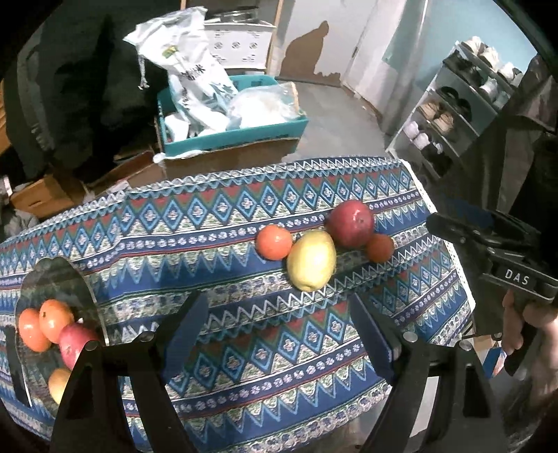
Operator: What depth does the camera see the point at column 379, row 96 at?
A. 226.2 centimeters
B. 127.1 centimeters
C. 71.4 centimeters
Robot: B
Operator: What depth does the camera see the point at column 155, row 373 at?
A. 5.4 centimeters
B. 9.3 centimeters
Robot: A
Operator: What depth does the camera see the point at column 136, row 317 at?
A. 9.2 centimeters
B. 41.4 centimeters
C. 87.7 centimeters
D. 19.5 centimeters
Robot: D
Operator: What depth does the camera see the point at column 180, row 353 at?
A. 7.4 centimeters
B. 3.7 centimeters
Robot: A
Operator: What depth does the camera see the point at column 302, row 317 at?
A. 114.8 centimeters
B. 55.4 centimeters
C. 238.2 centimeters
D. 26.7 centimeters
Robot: D
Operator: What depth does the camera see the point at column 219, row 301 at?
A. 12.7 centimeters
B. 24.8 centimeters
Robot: B
